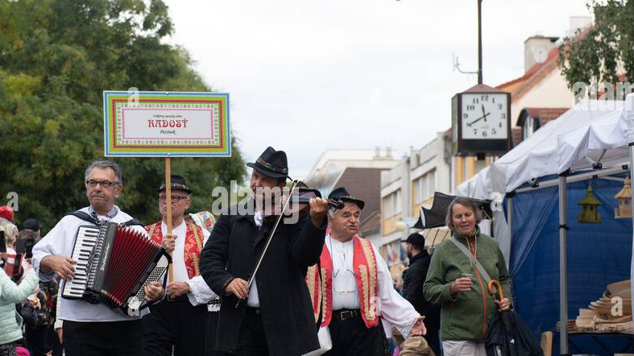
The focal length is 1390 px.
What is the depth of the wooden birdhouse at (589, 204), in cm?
1357.0
